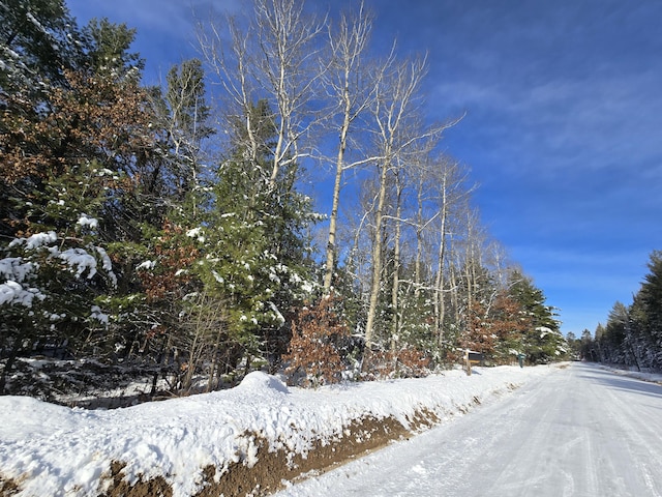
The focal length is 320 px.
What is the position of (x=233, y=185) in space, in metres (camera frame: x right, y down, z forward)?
(-2.51, -1.60, 8.19)

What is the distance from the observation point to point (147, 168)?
11.1 meters

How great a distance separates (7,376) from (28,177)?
4.42 metres

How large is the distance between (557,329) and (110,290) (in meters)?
47.4

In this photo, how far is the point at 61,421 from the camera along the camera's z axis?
3018mm

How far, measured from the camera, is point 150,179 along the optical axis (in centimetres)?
1102

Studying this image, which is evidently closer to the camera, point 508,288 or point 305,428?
point 305,428

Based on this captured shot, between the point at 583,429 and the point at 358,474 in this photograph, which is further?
the point at 583,429

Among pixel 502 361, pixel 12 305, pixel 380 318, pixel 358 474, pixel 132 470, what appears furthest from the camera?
pixel 502 361

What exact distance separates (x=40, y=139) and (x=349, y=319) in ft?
31.2

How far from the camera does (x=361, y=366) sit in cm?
1109

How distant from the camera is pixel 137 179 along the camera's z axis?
8352 mm

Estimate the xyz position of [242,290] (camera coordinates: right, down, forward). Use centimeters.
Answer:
(-191, 91, 691)

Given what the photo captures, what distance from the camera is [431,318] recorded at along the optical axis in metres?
17.1

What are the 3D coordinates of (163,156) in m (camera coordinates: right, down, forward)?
(-5.51, -3.02, 10.54)

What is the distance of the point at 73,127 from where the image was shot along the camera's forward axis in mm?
8188

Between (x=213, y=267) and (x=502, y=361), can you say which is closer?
(x=213, y=267)

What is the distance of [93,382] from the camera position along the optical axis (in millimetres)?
8977

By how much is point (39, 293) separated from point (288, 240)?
19.8 ft

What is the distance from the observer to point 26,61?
8484mm

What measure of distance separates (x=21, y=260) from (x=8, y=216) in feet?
8.94

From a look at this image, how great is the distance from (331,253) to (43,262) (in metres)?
6.87

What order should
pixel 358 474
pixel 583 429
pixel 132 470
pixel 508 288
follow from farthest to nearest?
1. pixel 508 288
2. pixel 583 429
3. pixel 358 474
4. pixel 132 470
